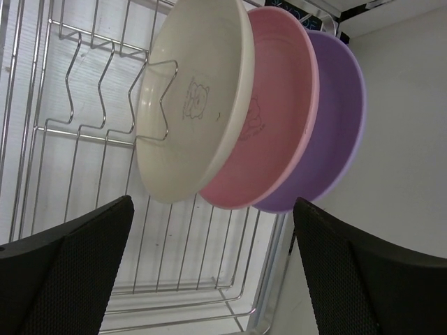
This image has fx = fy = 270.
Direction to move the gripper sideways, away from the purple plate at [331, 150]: left.
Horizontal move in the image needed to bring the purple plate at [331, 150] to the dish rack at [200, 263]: left.
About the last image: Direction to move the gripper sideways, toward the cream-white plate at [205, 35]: left.
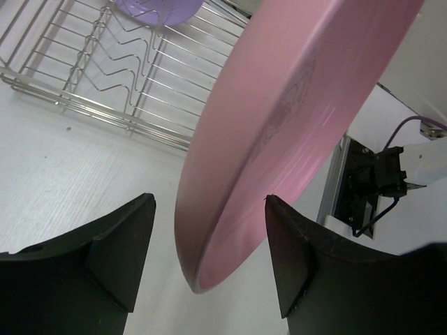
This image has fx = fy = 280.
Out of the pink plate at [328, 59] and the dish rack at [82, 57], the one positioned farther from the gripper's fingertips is the dish rack.
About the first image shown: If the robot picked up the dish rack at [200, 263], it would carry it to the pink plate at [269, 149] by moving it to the right in the frame.
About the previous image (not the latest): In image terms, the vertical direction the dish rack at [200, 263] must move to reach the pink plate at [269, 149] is up.
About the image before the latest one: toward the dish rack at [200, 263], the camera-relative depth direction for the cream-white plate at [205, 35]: farther
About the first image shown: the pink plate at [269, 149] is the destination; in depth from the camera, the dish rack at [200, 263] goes closer
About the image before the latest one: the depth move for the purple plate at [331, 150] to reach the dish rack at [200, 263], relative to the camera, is farther
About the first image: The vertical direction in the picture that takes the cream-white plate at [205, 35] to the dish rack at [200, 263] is down.
